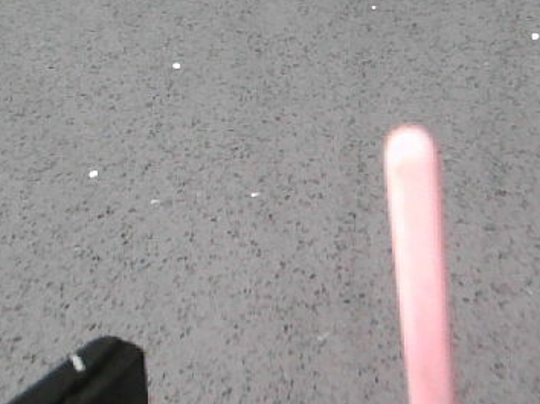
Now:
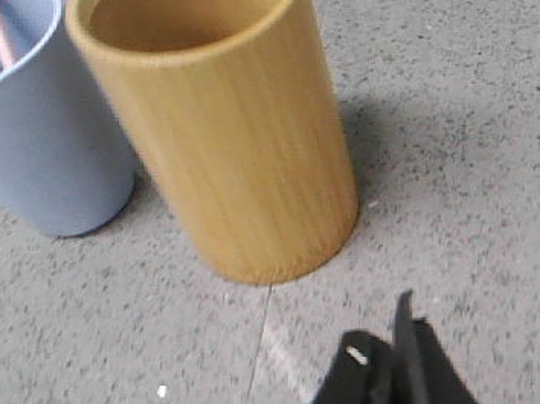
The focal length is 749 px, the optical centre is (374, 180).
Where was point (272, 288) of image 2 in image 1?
out of view
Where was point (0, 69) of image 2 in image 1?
out of view
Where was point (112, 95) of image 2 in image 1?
out of view
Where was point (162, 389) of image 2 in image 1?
out of view
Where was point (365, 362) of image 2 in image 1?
on the gripper
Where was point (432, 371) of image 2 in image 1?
on the gripper
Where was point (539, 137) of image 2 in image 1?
out of view
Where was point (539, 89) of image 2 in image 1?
out of view
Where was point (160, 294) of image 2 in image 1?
out of view
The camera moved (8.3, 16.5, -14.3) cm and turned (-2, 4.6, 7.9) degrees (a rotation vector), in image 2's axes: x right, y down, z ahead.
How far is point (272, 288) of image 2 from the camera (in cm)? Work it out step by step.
Same point in image 1: out of view, so can't triangulate
Depth by eye ≈ 32.9 cm
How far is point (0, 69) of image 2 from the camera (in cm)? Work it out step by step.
Same point in image 1: out of view, so can't triangulate
Depth by eye ≈ 34.6 cm
